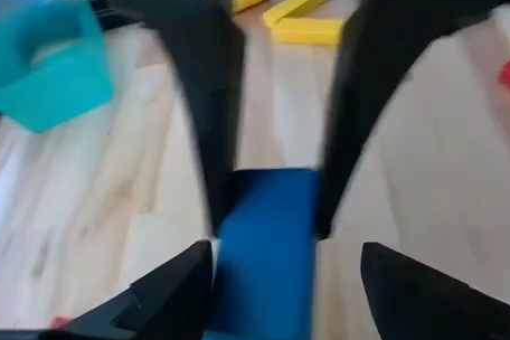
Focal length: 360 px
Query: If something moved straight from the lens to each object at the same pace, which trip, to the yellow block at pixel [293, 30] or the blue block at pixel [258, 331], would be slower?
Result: The yellow block.
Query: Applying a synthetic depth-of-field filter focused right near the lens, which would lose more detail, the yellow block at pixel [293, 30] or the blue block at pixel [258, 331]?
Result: The yellow block.
